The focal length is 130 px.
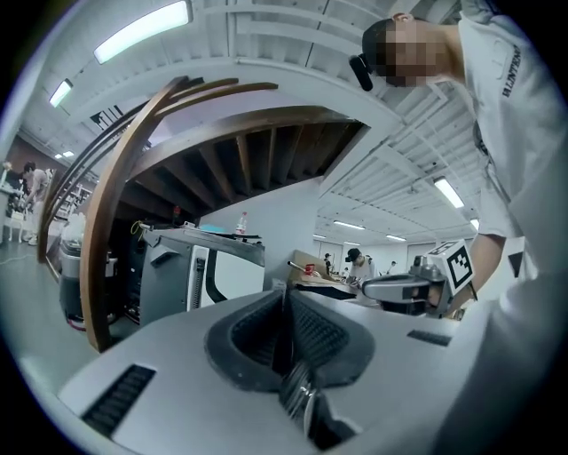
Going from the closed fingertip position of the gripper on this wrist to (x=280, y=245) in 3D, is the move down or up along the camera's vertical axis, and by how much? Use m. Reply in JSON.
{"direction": "down", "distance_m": 0.247}

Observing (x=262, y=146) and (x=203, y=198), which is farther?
(x=203, y=198)

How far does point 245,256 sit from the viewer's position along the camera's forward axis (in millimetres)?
636

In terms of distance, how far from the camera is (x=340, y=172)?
187.6 cm

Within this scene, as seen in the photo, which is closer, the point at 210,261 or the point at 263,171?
the point at 210,261

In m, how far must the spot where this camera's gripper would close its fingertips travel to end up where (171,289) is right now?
0.69

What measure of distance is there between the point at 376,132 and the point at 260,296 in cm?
167.9

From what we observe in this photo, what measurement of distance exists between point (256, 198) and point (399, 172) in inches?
94.11

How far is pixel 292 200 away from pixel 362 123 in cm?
142.1

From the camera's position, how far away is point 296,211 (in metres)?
2.14

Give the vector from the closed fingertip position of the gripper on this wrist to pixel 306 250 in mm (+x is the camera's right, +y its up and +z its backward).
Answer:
(333, -342, -2032)

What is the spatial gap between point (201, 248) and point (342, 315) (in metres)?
0.64

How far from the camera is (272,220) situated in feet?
6.58

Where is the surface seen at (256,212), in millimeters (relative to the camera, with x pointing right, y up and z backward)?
(-440, 195, -1958)

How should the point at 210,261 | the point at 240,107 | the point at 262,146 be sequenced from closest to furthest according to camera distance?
the point at 210,261, the point at 240,107, the point at 262,146

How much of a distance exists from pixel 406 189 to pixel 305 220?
2142mm

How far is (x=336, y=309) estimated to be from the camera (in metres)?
0.07

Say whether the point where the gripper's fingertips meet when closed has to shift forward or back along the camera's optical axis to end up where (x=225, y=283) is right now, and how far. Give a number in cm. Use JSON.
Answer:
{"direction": "forward", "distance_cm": 45.4}

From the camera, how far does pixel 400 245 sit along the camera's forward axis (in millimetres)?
4925

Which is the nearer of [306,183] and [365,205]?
[306,183]

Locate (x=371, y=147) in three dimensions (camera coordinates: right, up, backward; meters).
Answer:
(0.983, 0.905, -1.253)

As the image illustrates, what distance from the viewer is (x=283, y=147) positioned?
126.6 cm

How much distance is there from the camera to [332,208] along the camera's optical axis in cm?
375.6

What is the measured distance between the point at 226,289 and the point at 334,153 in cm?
202.5

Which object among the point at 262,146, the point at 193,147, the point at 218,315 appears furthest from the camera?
the point at 262,146

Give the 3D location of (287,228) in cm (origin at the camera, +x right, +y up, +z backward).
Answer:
(2.3, -4.5, -206.5)

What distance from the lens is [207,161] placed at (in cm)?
89.6
